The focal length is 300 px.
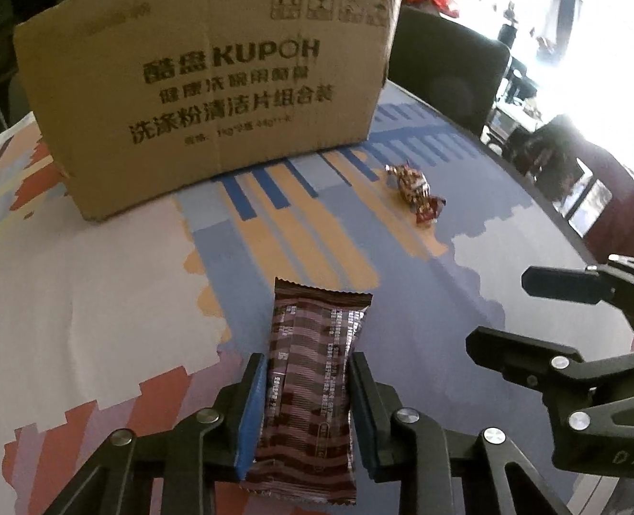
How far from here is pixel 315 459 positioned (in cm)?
8.8

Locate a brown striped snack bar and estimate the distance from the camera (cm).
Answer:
(305, 392), 10.5 cm

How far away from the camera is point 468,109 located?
0.548m

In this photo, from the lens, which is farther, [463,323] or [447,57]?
[447,57]

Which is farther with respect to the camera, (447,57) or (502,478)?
(447,57)

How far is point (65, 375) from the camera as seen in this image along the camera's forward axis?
104mm

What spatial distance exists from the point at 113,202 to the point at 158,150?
47 mm

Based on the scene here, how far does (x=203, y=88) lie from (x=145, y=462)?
0.172 metres

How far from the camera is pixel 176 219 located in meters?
0.172

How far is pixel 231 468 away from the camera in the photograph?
58 mm

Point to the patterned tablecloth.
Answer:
(71,296)

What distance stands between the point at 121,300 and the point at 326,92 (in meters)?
0.182

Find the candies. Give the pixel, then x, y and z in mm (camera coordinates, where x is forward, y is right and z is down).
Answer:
[416, 193], at (190, 67, -44)

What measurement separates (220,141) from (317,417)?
165 millimetres

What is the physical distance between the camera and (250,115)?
16.8 cm

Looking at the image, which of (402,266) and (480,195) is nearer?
(402,266)

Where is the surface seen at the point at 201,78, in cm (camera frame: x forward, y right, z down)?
(13.1, -6.1, -10.0)

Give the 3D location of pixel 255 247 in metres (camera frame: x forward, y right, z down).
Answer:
(0.165, -0.035, -0.006)

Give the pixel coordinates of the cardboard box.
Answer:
(210, 81)

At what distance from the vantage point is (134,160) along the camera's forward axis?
0.146 meters

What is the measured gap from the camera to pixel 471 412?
0.120m
